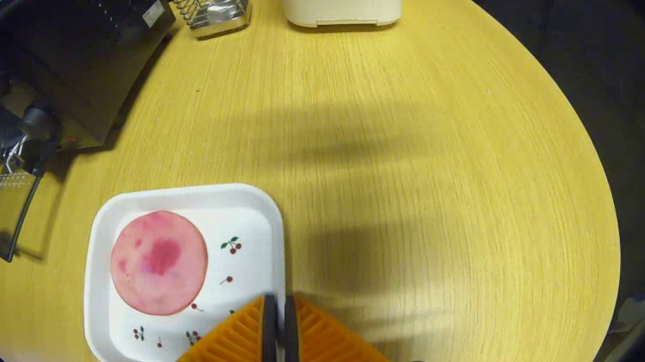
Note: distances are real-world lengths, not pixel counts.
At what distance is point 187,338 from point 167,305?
29mm

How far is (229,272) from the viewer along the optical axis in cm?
16.0

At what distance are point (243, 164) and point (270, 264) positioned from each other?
0.086 metres

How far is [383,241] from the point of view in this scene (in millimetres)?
170

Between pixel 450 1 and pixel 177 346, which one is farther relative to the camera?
pixel 450 1

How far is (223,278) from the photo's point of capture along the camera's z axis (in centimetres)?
15.8

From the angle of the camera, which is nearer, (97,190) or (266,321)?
(266,321)

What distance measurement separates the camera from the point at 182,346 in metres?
0.135

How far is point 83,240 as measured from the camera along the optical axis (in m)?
0.181

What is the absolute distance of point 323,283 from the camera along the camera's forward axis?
0.526 ft

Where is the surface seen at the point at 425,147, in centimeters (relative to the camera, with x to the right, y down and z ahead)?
(7.6, -2.8, 19.6)

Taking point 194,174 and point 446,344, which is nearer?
point 446,344

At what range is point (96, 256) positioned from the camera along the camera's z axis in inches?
6.03

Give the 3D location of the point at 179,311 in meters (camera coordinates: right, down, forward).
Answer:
(-0.089, 0.098, 0.147)

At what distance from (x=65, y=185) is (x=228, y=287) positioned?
0.755ft

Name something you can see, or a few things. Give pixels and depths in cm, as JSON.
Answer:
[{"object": "white square plate", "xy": [249, 219], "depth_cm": 17.6}, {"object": "light wood-grain table", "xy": [396, 150], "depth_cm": 19.6}, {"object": "black toaster oven", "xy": [68, 51], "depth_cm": 13.2}]

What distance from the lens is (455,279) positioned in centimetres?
15.5

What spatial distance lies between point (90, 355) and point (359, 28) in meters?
0.453
